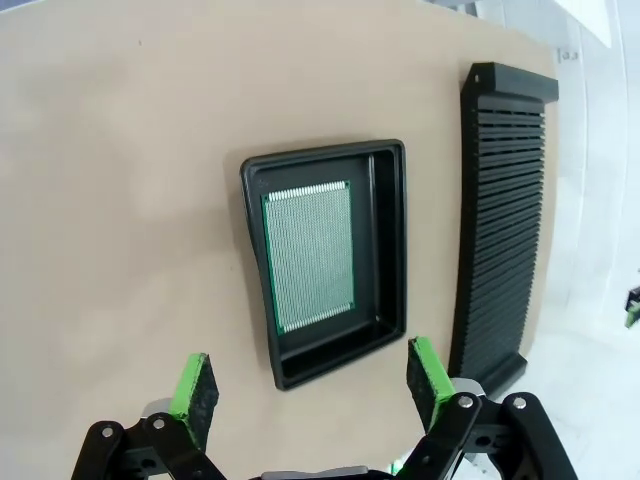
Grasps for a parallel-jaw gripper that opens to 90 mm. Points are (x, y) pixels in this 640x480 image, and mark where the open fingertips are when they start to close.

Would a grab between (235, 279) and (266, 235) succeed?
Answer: No

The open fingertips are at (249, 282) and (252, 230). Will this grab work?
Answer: No

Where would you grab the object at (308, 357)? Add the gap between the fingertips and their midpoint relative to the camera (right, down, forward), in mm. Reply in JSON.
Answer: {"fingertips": [[230, 300], [282, 280]], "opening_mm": 44, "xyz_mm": [-47, 34, 268]}

